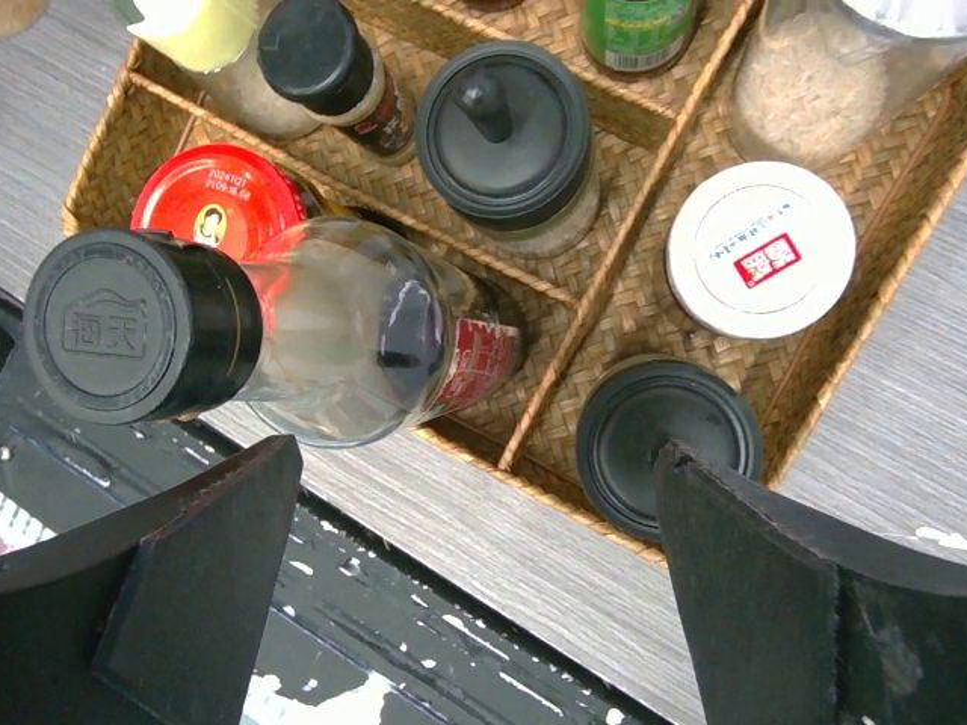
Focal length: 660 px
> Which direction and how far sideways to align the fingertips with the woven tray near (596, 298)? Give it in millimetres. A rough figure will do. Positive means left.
-52
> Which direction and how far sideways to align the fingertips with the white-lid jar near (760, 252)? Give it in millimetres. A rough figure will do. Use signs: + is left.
-99
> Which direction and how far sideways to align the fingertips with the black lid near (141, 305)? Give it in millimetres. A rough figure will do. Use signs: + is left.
+49
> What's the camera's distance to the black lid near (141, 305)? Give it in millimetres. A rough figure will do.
98
